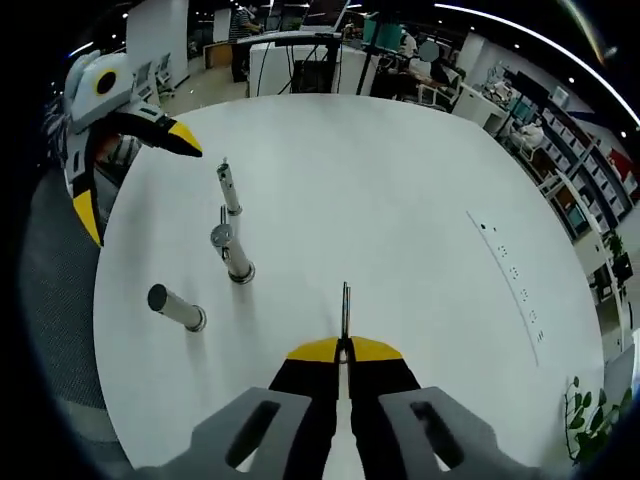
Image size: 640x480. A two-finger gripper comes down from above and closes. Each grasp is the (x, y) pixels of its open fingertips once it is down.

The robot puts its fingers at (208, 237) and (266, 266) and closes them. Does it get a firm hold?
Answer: Yes

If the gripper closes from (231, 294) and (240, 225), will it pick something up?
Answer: Yes

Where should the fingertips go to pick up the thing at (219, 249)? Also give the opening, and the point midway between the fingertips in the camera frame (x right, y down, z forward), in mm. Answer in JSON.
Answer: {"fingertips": [[211, 267], [254, 245]], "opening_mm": 42, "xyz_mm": [-82, 10, 160]}

